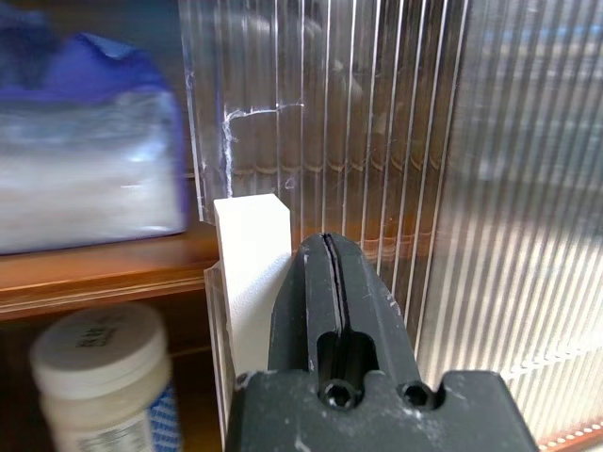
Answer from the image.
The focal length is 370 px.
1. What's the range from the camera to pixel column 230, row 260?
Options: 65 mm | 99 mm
99 mm
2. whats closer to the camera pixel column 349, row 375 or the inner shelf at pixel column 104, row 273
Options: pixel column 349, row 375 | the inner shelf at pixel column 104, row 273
pixel column 349, row 375
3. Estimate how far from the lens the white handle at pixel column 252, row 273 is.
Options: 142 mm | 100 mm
100 mm
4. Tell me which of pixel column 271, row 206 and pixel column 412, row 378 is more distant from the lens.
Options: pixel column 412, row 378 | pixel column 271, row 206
pixel column 271, row 206
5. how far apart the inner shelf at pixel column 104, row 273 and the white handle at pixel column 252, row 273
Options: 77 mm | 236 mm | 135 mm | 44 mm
135 mm
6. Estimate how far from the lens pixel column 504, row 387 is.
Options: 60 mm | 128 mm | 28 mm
60 mm
